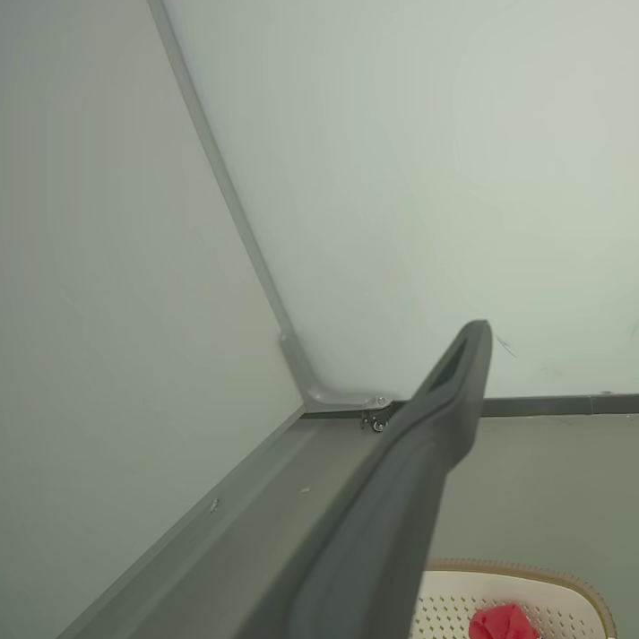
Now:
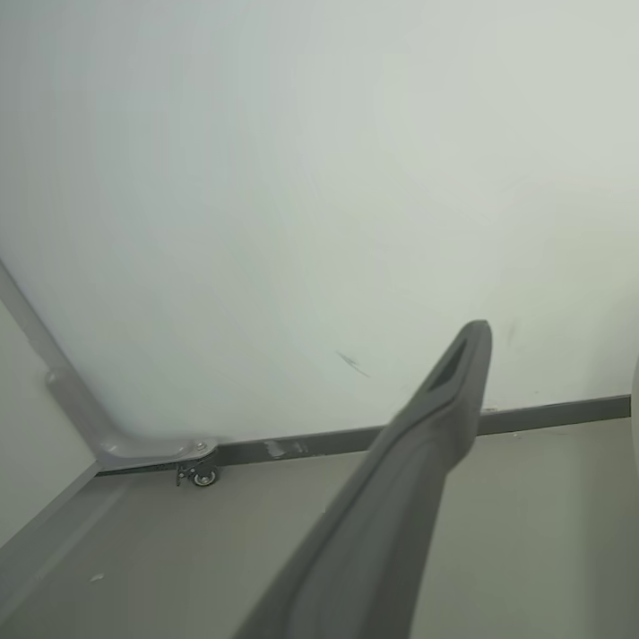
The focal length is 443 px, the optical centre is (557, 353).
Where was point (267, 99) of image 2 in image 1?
[473, 138]
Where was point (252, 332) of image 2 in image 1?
[431, 314]
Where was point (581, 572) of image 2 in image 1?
out of view
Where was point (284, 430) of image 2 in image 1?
hidden
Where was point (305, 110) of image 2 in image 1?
[499, 147]
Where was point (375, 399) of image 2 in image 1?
[516, 376]
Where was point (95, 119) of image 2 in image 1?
[345, 149]
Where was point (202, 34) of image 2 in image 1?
[432, 90]
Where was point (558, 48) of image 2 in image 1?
out of view
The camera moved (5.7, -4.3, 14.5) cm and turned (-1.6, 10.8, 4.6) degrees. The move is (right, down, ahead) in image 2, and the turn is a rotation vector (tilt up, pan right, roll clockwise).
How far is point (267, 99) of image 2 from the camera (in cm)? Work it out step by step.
Same point in image 1: (473, 138)
Lens distortion: too large to triangulate
Estimated depth ≈ 52.9 cm
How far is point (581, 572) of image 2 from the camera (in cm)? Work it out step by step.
Same point in image 1: out of view, so can't triangulate
Estimated depth ≈ 56.2 cm
